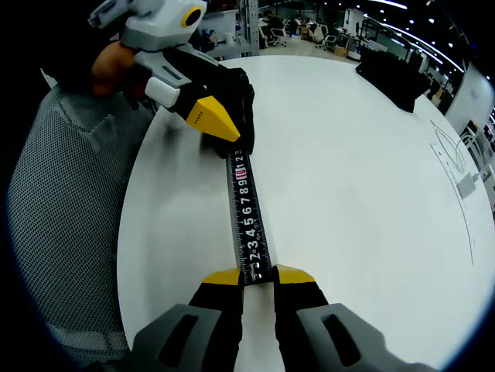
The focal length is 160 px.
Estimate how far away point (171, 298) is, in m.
0.111
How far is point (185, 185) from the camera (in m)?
0.168
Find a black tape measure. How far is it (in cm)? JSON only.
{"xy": [253, 255], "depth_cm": 11.8}
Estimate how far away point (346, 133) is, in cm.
19.7
